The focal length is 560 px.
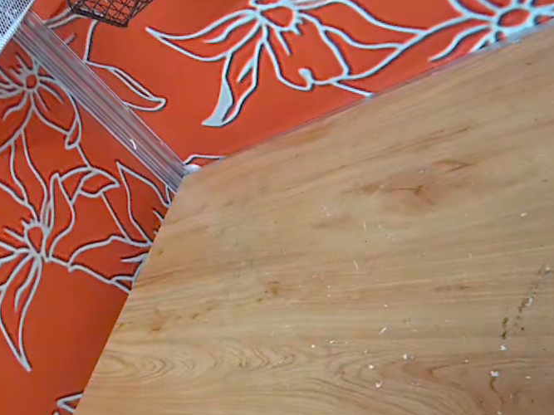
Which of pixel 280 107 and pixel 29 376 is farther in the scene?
pixel 280 107

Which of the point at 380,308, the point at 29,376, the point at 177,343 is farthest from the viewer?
the point at 29,376

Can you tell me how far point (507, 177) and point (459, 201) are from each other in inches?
1.41

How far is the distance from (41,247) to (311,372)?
0.45 m

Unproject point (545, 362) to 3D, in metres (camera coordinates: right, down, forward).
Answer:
(0.157, 0.094, 0.413)

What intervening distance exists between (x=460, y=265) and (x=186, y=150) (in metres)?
0.54

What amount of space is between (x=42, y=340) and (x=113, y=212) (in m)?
0.23

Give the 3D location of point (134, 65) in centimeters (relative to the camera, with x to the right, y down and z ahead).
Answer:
(-21.3, -19.9, 82.9)

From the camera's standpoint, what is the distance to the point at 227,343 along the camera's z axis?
1.981 feet

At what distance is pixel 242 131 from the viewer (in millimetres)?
863

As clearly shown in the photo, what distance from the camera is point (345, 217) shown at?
2.035ft

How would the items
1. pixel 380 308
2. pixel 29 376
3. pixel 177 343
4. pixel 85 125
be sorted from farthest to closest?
pixel 85 125, pixel 29 376, pixel 177 343, pixel 380 308

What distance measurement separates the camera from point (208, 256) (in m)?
0.74

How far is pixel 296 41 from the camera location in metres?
0.74

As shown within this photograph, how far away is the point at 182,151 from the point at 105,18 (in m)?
0.39

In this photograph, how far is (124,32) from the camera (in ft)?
2.58

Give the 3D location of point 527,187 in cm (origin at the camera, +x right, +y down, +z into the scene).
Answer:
(17.7, -1.1, 51.2)

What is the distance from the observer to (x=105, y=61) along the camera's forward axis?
840mm

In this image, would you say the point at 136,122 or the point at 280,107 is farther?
the point at 136,122

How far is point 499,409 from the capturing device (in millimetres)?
406

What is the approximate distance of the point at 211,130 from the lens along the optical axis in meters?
0.89

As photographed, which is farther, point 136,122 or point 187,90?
point 136,122

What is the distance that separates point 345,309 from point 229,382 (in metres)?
0.13
